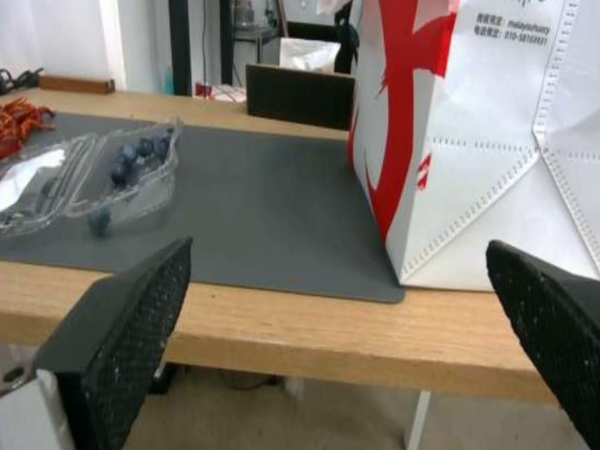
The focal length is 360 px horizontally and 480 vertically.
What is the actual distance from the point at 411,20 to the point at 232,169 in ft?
0.956

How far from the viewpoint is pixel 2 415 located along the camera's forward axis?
0.062m

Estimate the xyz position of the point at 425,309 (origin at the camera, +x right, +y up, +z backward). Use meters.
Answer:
(0.101, -0.051, -0.283)

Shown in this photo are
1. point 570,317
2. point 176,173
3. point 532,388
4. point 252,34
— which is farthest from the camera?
point 252,34

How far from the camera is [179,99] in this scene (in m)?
0.822

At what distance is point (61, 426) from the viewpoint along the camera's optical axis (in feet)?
0.211

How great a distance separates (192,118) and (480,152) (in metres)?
0.559

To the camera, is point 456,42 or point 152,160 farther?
point 152,160

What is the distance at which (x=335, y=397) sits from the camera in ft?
4.122

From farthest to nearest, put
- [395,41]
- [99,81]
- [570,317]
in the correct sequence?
[99,81]
[395,41]
[570,317]

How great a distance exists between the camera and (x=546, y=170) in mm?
274

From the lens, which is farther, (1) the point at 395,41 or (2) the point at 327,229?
(2) the point at 327,229

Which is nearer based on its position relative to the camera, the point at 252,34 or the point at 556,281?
the point at 556,281

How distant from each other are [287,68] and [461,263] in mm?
516

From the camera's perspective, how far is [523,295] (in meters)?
0.099

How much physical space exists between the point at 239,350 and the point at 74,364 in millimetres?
186

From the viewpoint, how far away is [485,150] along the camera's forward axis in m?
0.264

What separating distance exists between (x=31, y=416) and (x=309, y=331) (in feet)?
0.670

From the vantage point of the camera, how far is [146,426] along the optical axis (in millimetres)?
1131

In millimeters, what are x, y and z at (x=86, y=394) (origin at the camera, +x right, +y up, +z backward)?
(-41, -24, -68)

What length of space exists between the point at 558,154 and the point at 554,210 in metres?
0.036

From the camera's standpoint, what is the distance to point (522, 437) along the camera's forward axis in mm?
1195

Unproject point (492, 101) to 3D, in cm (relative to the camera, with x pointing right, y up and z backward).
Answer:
(13.9, 6.7, -25.4)
